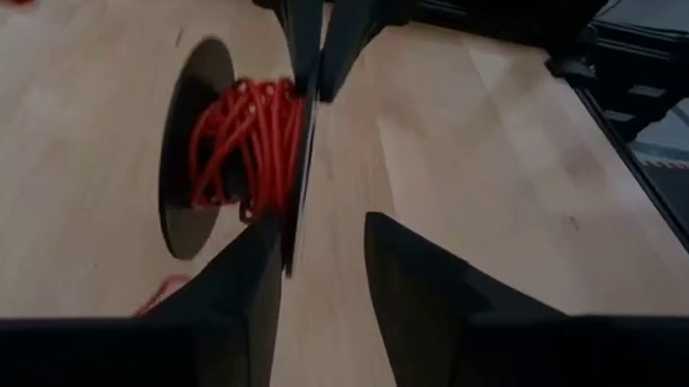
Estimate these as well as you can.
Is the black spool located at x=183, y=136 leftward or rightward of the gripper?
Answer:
left
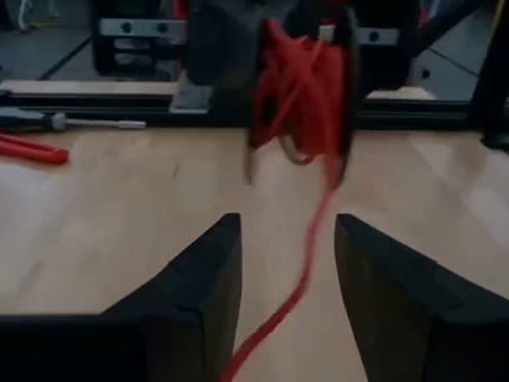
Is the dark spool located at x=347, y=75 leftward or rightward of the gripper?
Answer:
right
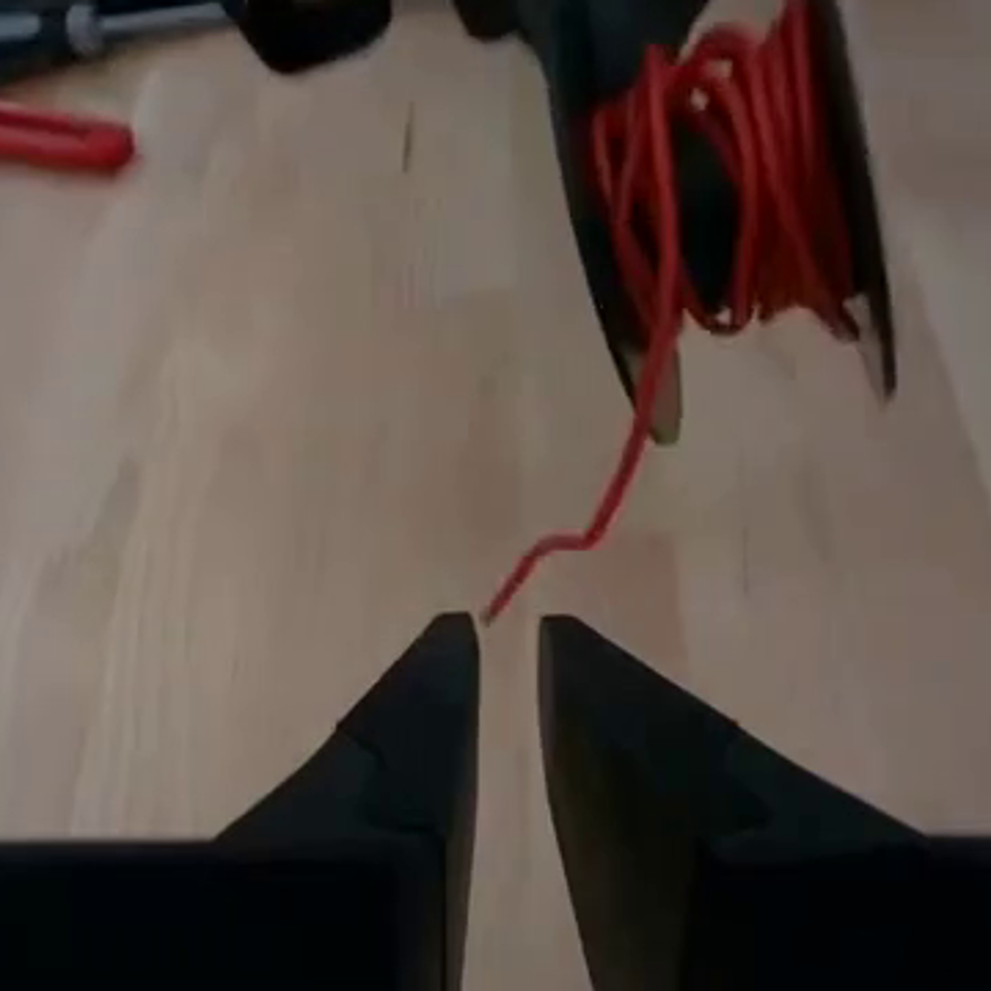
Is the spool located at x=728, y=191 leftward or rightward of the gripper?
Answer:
right
